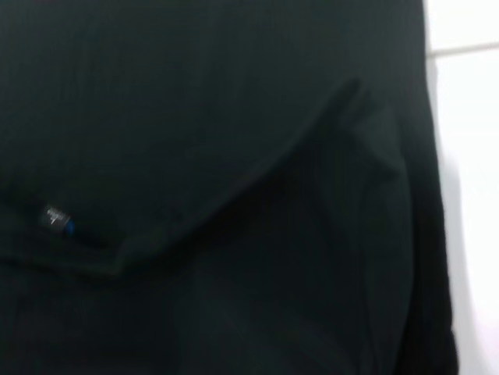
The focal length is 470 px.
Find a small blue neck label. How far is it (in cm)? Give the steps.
Pixel: (57, 219)
Edges: (53, 231), (63, 213)
Apparent size = √((63 - 53)² + (231 - 213)²) = 21 px
Real size ≈ 1.4 cm
Distance from the camera = focal length · real size / apparent size = 470 · 1.4 / 21 = 31.3 cm
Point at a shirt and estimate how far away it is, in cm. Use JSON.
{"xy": [235, 118], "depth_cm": 32.3}
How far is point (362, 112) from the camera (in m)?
0.296
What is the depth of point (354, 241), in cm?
27.1
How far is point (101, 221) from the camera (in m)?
0.316
